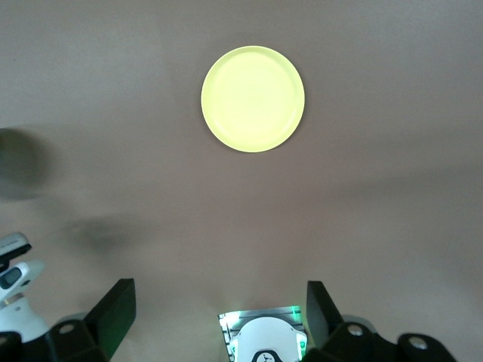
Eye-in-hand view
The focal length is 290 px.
is the yellow plate at x=253, y=99 more right than the gripper fingers
(Y/N)
Y
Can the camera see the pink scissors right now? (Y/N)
N
